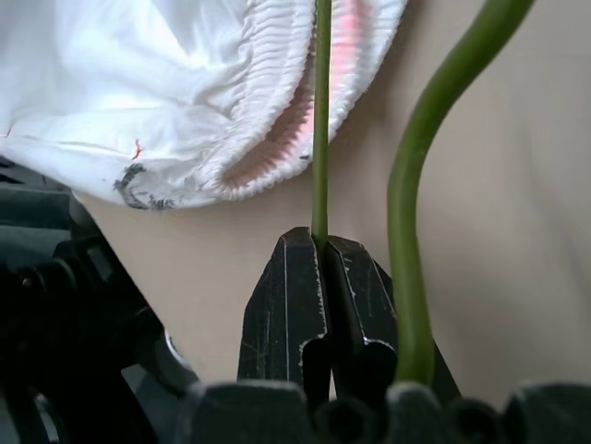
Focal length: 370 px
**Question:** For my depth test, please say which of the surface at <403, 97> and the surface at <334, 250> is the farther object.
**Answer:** the surface at <403, 97>

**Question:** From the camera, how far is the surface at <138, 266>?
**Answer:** around 8.9 inches

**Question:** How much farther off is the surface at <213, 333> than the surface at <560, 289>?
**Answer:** around 3.0 inches

